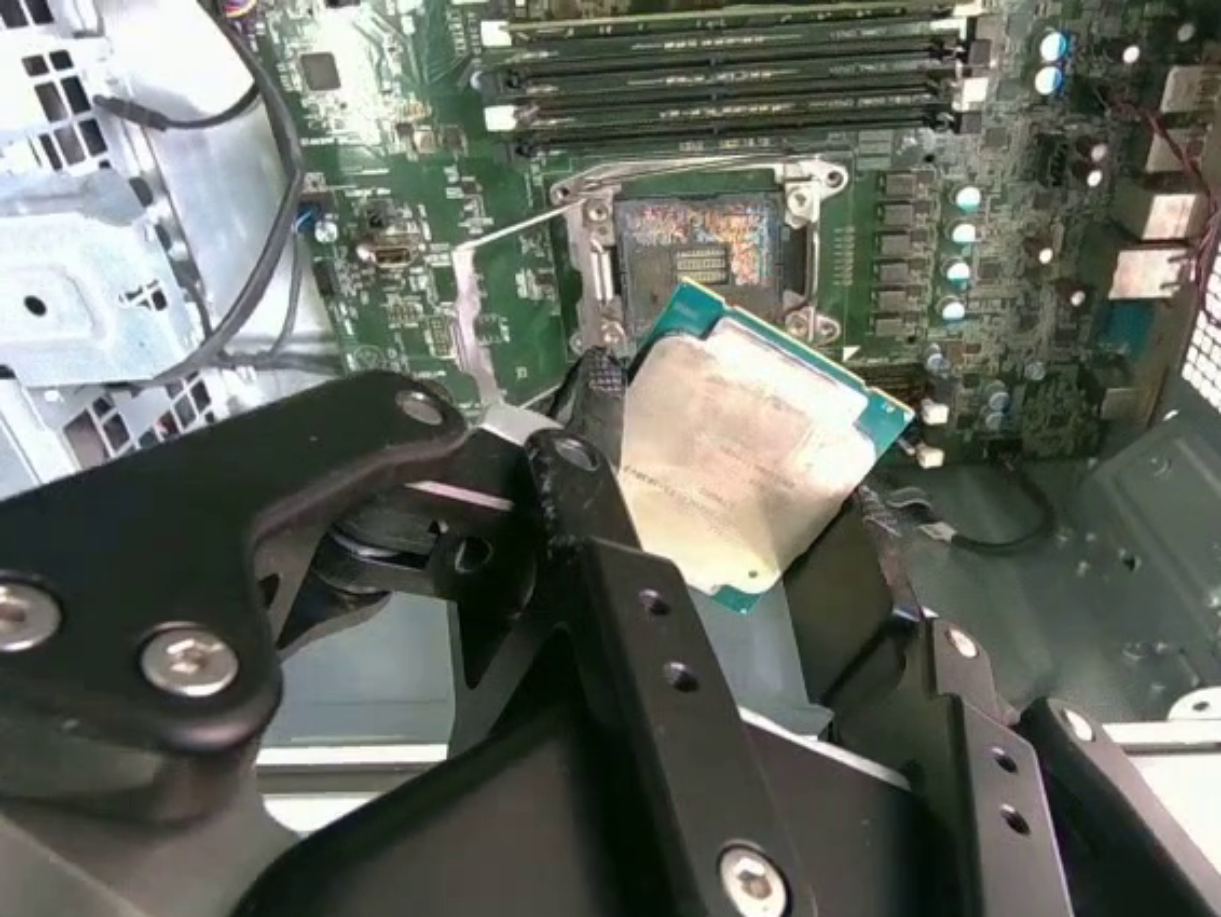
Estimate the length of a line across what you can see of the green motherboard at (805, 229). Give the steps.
Actual size ~ 29.8 cm
Edge pixels: (309, 229), (1191, 229)
Size in the image = 1191 - 309 = 882 px
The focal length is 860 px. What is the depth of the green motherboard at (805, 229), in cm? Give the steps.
Depth = focal length * actual size / size in the image = 860 * 29.8 / 882 = 29.1 cm
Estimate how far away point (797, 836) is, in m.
0.077
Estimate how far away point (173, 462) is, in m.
0.076
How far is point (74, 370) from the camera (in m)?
0.250
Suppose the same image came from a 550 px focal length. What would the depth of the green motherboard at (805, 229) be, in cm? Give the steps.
Depth = focal length * actual size / size in the image = 550 * 29.8 / 882 = 18.6 cm
